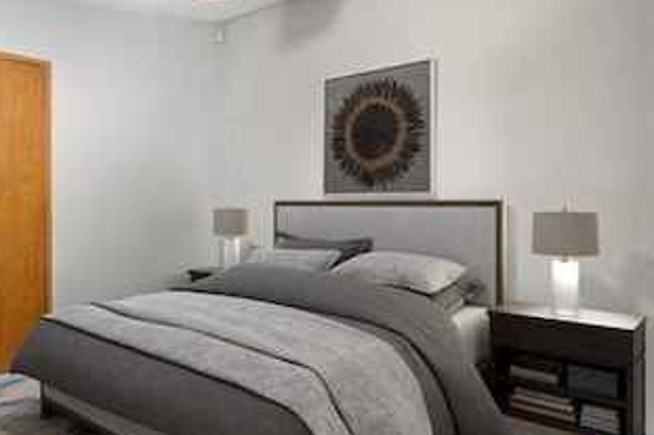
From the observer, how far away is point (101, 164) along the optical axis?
174 inches

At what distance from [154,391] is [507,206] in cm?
217

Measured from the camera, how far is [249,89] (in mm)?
4909

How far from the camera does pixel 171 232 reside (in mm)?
4882

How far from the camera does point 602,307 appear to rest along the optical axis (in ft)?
10.1

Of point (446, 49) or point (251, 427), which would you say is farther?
point (446, 49)

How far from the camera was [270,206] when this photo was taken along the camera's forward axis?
188 inches

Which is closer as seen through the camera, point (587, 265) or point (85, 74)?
point (587, 265)

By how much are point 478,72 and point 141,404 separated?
256 cm

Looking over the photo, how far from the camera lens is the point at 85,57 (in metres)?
4.30

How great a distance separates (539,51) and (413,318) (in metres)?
1.66

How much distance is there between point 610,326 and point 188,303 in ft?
6.52

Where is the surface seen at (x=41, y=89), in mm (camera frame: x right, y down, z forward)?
(-2038, -913, 4089)

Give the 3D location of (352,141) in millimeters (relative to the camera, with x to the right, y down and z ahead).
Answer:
(165, -528, 4137)

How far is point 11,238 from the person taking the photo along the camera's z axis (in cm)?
398

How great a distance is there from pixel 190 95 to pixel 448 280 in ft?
9.32

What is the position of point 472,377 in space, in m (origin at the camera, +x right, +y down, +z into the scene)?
(0.61, 0.68, 2.59)

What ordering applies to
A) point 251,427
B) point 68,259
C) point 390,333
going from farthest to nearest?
1. point 68,259
2. point 390,333
3. point 251,427

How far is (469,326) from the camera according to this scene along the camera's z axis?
312 cm

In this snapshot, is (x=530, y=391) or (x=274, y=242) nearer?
(x=530, y=391)

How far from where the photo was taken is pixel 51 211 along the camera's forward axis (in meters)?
4.16

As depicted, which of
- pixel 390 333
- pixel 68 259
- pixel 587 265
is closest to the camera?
pixel 390 333

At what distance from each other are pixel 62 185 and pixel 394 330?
9.31 ft
